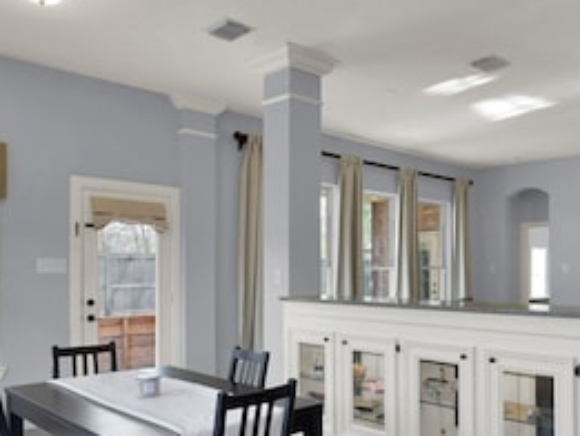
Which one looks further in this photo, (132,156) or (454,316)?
(132,156)

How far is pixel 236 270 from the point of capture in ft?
20.2

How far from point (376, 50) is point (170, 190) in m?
2.35

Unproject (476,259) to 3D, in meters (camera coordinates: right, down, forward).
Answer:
(2.93, 0.64, 9.10)

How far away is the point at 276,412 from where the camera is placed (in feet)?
7.80

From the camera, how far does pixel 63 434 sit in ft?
7.96

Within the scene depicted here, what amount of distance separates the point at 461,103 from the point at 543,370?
11.9 ft

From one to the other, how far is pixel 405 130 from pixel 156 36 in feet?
11.0

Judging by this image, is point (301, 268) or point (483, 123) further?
point (483, 123)

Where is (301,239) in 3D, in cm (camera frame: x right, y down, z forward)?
(11, 17, 460)

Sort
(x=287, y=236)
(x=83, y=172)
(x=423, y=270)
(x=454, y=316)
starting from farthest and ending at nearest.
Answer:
1. (x=423, y=270)
2. (x=83, y=172)
3. (x=287, y=236)
4. (x=454, y=316)

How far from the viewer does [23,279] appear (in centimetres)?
510

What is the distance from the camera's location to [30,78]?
5277 millimetres

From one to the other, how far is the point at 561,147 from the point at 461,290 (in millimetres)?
2437

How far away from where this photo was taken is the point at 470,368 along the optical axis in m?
3.21

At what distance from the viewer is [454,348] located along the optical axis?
10.8 ft

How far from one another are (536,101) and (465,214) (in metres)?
3.31

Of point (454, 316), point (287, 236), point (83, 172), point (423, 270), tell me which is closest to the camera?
point (454, 316)

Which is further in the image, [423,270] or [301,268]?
[423,270]

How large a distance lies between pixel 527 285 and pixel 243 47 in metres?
6.38

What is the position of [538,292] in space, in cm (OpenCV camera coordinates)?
(394, 117, 904)

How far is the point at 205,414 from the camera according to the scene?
242cm

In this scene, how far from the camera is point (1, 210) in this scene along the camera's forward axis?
5.07 metres
